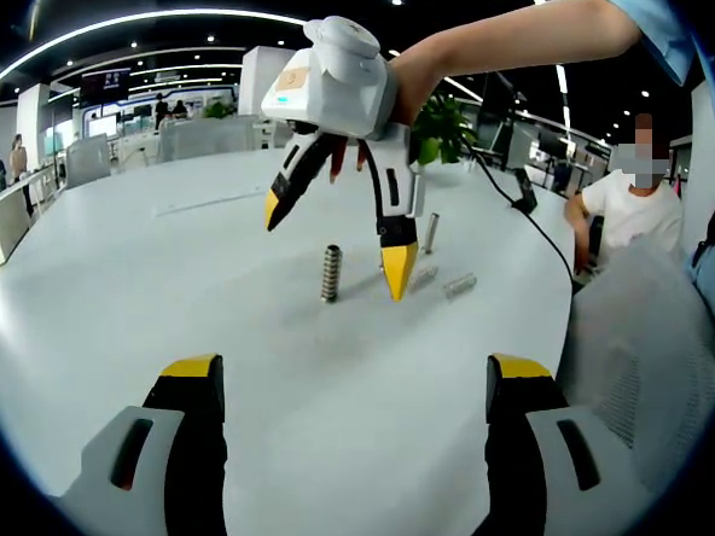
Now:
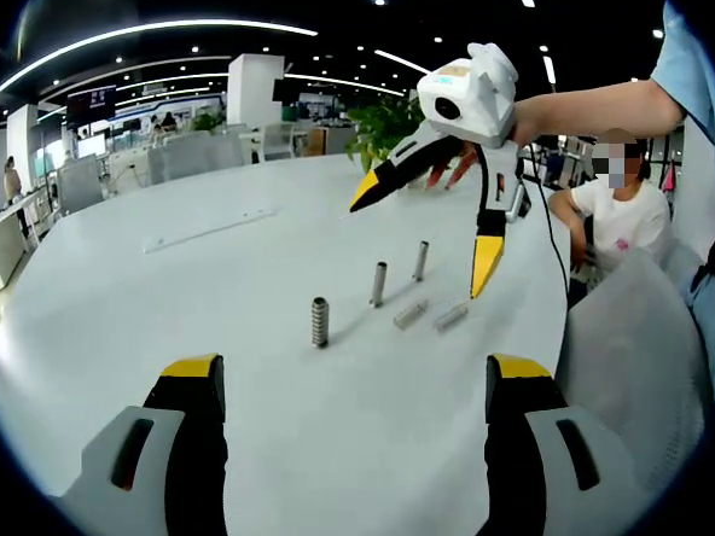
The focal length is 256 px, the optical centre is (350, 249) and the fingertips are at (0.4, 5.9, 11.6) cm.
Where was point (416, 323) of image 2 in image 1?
[425, 287]
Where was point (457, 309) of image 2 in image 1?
[466, 278]
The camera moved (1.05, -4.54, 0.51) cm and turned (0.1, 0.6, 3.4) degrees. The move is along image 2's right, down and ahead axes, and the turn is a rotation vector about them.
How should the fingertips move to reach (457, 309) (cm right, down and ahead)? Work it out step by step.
Same point in image 1: (466, 278)
Lens distortion: too large to triangulate
Estimated depth ≈ 28.5 cm
Right of the camera ≈ 12.9 cm
Down from the camera ≈ 7.3 cm
Offset = (right, down, depth) − fingertips = (12.9, 7.3, 28.5) − (0.4, 5.9, 11.6) = (12.5, 1.4, 16.9) cm
Between the fingers? no
